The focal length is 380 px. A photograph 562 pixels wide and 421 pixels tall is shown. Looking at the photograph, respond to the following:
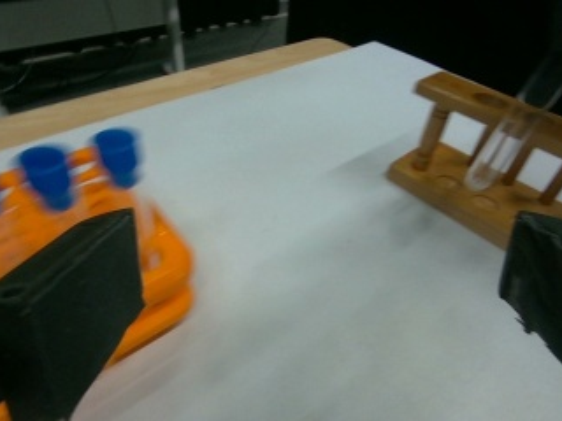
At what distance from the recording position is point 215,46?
6.909ft

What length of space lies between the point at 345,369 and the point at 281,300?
2.04 inches

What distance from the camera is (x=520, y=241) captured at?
0.256ft

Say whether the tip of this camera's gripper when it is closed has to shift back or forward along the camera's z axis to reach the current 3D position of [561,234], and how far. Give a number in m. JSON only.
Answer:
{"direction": "back", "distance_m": 0.042}

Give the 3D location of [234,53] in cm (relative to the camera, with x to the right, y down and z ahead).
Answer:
(-25.2, -85.1, 205.8)

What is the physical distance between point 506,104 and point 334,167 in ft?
0.439

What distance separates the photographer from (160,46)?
2.052 m

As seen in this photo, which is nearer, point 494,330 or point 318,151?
point 494,330

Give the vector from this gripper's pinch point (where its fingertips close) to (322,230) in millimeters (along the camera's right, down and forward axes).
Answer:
(18, 8, 157)

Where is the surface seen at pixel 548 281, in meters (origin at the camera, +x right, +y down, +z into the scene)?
(0.051, 0.014, 0.072)

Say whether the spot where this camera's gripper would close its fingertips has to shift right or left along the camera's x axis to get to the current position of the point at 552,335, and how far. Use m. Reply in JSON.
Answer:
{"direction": "right", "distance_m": 0.041}

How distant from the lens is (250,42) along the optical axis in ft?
7.184

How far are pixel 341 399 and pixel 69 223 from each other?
0.146 meters

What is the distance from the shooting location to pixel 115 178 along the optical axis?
0.468 ft

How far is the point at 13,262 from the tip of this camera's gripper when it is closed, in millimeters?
108

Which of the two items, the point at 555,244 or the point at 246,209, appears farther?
the point at 246,209

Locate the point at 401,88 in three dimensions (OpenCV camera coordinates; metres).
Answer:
(0.143, -0.145, 0.451)

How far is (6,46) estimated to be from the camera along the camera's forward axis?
1.343 meters

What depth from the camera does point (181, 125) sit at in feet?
1.173

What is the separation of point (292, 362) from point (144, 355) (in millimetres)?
76

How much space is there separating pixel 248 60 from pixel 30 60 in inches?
67.80

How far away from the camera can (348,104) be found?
1.352 feet

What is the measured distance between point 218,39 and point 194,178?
2.144m

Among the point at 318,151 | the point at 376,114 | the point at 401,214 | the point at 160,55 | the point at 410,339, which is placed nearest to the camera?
the point at 410,339

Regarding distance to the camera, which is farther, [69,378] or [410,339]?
[410,339]

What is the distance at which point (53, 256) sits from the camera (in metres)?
0.066

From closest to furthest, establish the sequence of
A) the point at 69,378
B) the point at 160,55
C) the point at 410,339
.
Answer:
the point at 69,378
the point at 410,339
the point at 160,55
